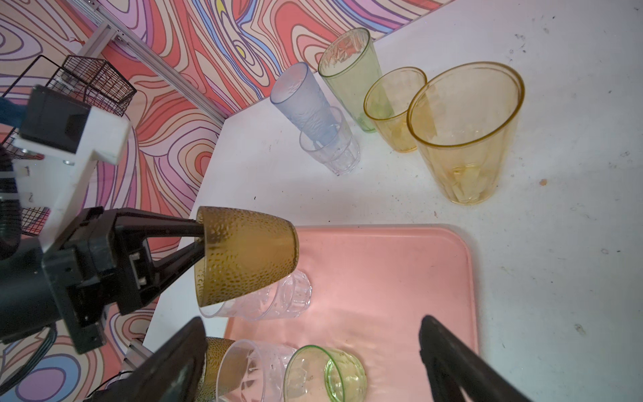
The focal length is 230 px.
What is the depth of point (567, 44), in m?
0.29
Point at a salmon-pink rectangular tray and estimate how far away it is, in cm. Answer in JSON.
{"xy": [387, 275], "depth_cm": 30.1}
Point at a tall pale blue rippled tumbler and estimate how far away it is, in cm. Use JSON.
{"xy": [298, 98], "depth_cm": 36.2}
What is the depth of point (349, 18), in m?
0.53
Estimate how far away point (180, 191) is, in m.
0.76
